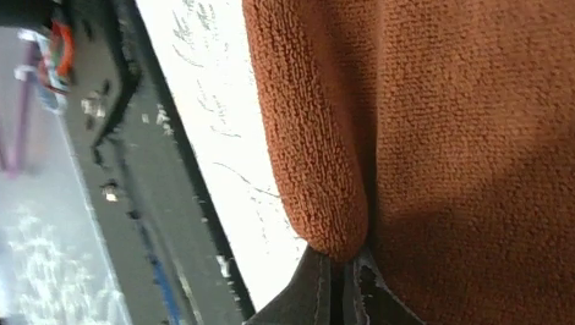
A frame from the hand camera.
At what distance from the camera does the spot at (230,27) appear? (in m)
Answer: The spot at (230,27) appears at a camera distance of 0.211 m.
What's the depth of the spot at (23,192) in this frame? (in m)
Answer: As far as I can tell, the spot at (23,192) is 0.478 m from the camera.
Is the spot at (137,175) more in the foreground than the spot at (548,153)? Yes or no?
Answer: No.
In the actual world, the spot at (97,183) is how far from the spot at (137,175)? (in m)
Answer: distance from the spot at (97,183) to the spot at (137,175) is roughly 0.053 m
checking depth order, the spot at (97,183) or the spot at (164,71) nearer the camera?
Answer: From the camera's viewpoint, the closer of the spot at (97,183) and the spot at (164,71) is the spot at (164,71).
